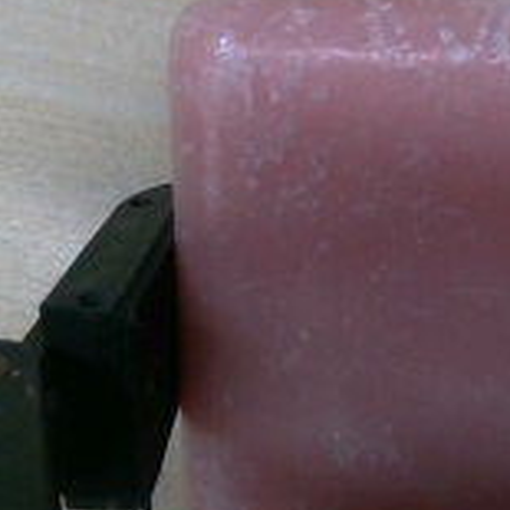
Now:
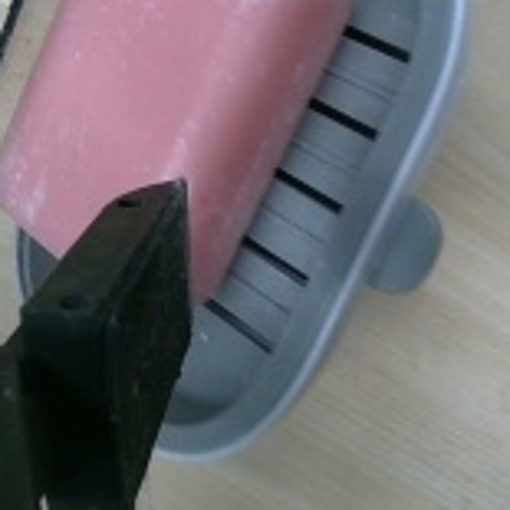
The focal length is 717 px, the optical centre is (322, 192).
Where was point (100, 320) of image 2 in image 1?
on the gripper
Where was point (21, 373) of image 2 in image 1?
on the gripper
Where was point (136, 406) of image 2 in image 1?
on the gripper
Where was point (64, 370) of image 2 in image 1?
on the gripper
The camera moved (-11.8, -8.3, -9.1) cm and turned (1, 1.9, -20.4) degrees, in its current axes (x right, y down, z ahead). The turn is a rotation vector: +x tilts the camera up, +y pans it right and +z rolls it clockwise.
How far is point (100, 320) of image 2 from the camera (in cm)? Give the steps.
In image 1: it moves with the camera, so can't triangulate
Estimated depth ~ 6.8 cm
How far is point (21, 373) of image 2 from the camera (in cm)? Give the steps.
In image 1: it moves with the camera, so can't triangulate
Estimated depth ~ 6.9 cm
